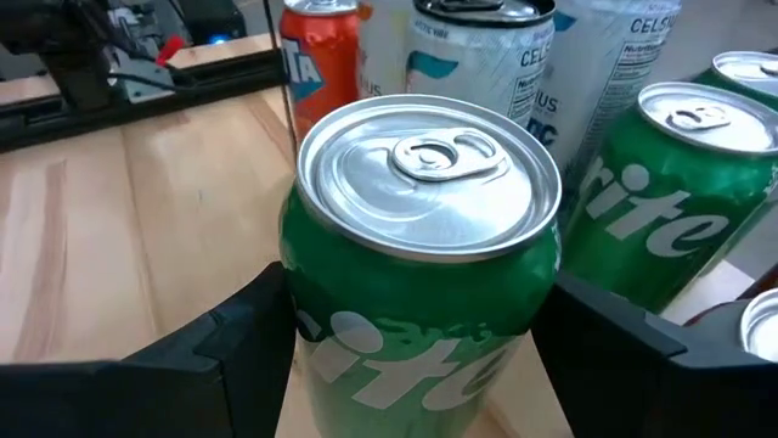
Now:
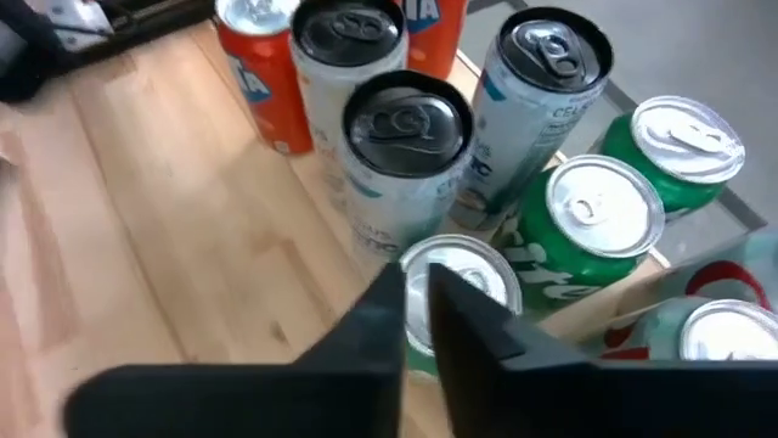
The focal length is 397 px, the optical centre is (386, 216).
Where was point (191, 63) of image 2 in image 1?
[240, 121]
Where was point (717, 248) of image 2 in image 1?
out of view
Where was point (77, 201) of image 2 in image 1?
[100, 222]
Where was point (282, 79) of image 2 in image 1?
[338, 69]
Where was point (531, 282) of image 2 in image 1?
[630, 233]
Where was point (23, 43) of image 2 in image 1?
[97, 93]
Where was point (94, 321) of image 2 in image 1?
[79, 339]
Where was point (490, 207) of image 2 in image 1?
hidden
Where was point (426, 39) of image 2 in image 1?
hidden
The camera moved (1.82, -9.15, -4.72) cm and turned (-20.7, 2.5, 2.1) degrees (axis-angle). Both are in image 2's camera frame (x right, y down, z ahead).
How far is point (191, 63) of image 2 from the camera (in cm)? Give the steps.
Same point in image 1: (240, 121)
Lens distortion: small
Corrected for the turn = (240, 121) rotated by (20.7, -2.5, -2.1) degrees = (185, -50)
Shift in y = -50 - 63 = -113 px
Pixels from centre = -50 - 216 = -266 px
Depth = (focal length * move down - pixels from centre * move ahead) / shift = (397 * (-9.15) - (-266) * (-4.72)) / (-113) = (-3632.55 - 1255.52) / (-113) = -4888.07 / (-113) = 43.3 cm
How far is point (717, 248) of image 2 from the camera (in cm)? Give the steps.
Same point in image 1: out of view, so can't triangulate
Estimated depth ≈ 20.9 cm
